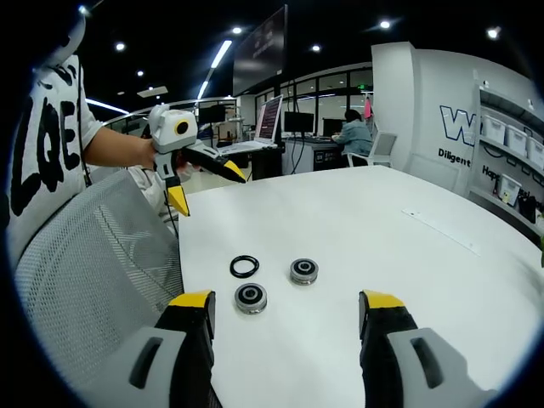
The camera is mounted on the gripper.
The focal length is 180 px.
- please estimate depth for the point at 242,263
- 28.7 cm
- How far into the scene is the point at 339,235, counting from the camera?
- 35.8 cm
- Along the viewing direction, how far away is the point at 339,189?
- 60.1 cm
- Say which is more distant from the camera: the point at 280,356 or the point at 150,231.
- The point at 150,231
